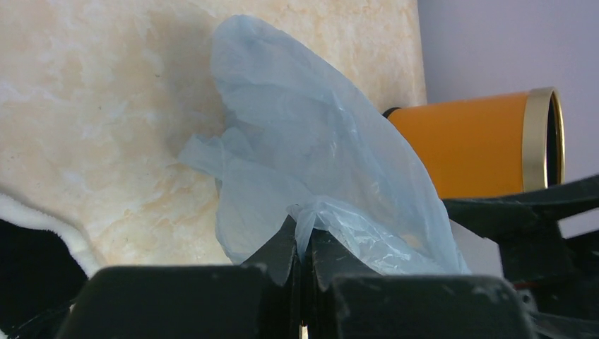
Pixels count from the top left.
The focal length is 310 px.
How far into the scene is pixel [180, 306], counting from the camera?
Answer: I'd estimate 0.032 meters.
How far into the scene is pixel [182, 126], counting from the camera?
Answer: I'd estimate 0.327 meters.
How far into the scene is pixel [58, 110], counting from the camera?
Answer: I'd estimate 0.252 meters.
